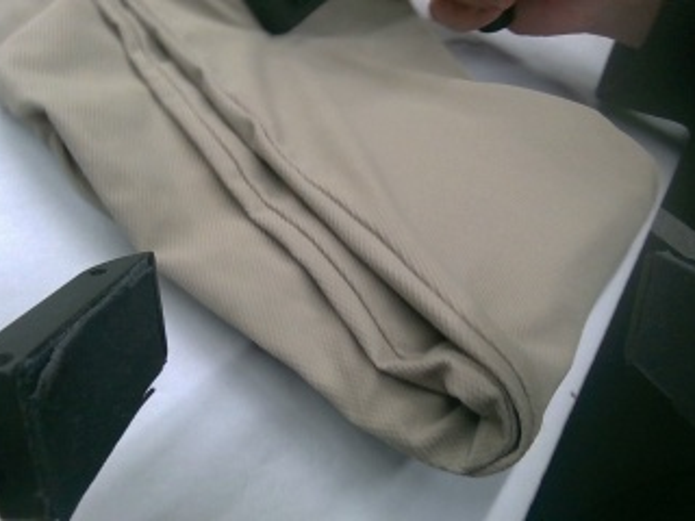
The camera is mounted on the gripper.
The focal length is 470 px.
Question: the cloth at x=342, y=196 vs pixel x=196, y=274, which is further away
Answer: The cloth at x=342, y=196.

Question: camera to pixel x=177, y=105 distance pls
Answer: Roughly 162 millimetres.

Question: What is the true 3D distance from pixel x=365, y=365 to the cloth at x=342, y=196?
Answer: Roughly 58 millimetres.

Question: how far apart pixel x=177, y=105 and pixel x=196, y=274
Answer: Roughly 70 millimetres.

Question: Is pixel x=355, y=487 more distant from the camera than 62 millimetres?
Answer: Yes.

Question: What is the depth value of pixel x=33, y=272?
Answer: Roughly 128 millimetres.

